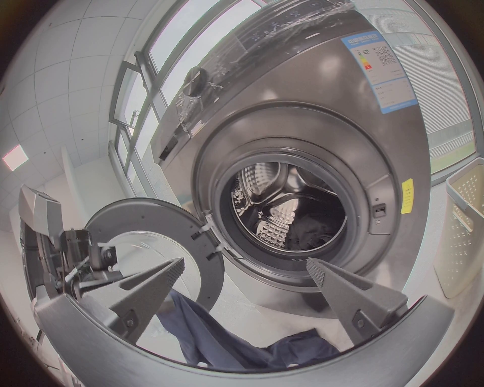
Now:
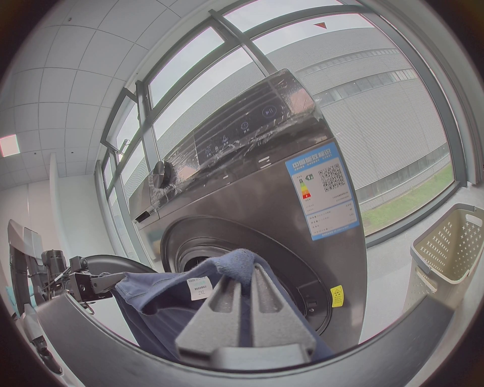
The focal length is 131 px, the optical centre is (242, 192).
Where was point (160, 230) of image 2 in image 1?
[191, 154]
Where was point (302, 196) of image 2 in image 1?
[364, 67]
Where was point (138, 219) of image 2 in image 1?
[162, 156]
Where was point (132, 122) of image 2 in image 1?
[138, 93]
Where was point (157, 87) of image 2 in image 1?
[159, 51]
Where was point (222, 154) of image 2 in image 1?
[276, 33]
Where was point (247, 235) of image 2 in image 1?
[310, 117]
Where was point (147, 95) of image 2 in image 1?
[149, 62]
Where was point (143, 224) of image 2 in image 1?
[169, 158]
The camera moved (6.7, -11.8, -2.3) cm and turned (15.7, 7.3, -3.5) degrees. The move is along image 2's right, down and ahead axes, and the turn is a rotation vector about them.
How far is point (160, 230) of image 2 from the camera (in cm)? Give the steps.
Same point in image 1: (191, 154)
Lens distortion: too large to triangulate
Estimated depth ≈ 30.6 cm
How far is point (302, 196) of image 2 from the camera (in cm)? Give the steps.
Same point in image 1: (364, 67)
Lens distortion: too large to triangulate
Estimated depth ≈ 15.6 cm
